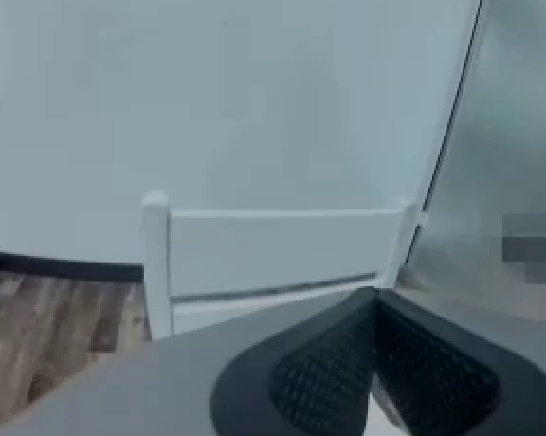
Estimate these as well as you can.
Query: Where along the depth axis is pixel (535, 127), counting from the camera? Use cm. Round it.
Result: 83
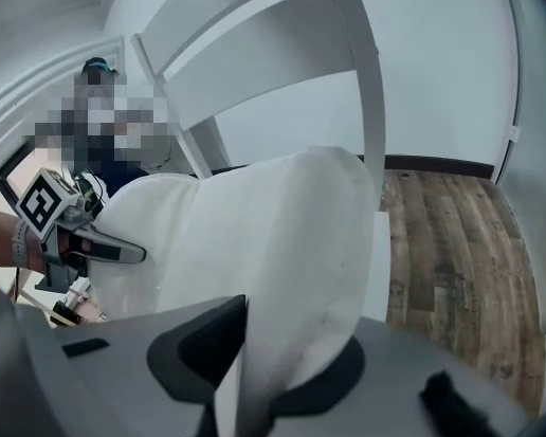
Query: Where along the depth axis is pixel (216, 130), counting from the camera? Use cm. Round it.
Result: 137
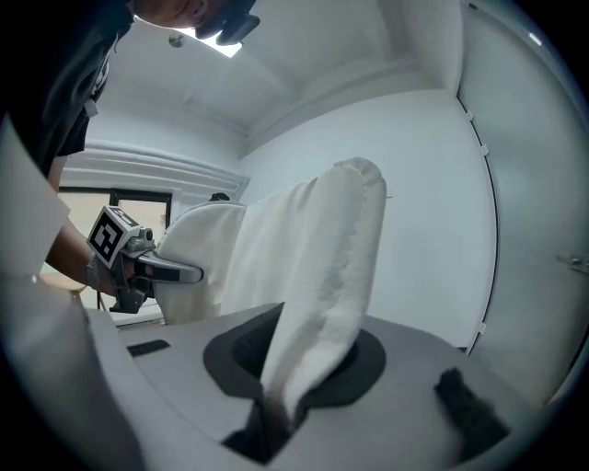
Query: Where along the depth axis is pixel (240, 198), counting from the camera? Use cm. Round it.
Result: 236
